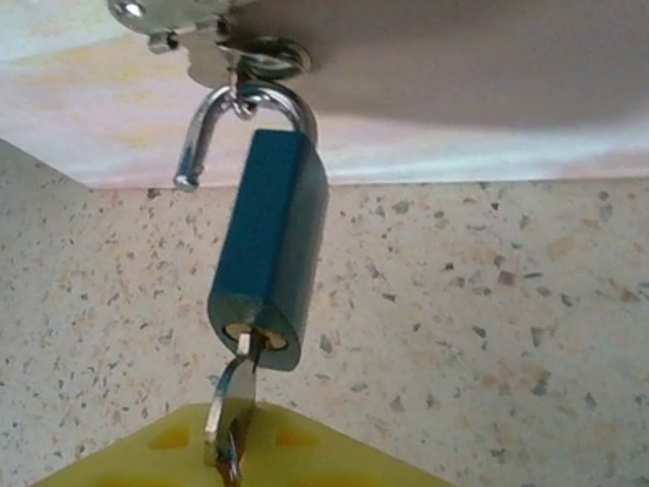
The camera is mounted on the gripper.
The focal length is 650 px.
Query: how far is the hand from the key at (229, 403) at the finger tips
(in cm)
Result: 1.6 centimetres
Query: how much sideways and how much vertical for the gripper to target the padlock at (268, 245)
(in cm)
Result: Right by 0.4 centimetres and up by 3.1 centimetres
